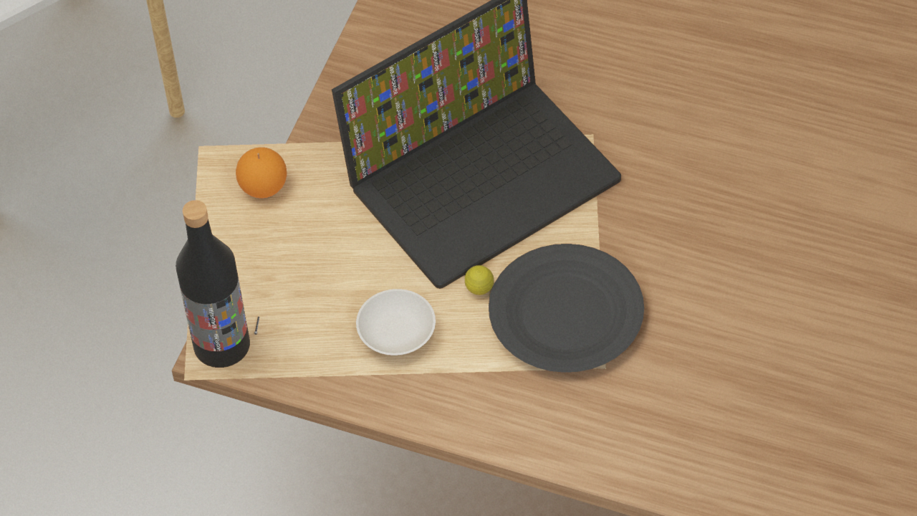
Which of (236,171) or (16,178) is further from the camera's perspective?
(16,178)

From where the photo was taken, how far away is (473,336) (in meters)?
3.33

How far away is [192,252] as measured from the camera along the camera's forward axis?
313.4cm

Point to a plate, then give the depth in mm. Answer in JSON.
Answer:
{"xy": [566, 307], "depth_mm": 3341}

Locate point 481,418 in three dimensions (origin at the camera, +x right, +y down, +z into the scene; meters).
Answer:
(0.029, 0.208, 3.251)

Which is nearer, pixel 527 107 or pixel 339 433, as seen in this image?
pixel 527 107

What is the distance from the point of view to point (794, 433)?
3.22 metres

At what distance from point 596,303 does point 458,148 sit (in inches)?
12.58

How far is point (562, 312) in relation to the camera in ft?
10.95

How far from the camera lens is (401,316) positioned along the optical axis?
334.2 cm

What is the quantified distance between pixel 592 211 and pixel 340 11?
1297mm

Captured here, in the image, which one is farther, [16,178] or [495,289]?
[16,178]

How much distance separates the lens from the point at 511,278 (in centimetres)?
336.0

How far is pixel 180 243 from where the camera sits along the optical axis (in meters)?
4.31

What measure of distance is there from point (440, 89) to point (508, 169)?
14.7 cm

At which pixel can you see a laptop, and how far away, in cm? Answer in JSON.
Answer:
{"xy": [464, 144], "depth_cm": 349.6}

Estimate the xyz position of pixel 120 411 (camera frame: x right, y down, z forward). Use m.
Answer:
(-0.557, 0.253, 4.119)

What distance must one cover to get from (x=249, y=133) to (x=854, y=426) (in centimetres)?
157.0

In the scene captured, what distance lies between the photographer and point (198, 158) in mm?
3513
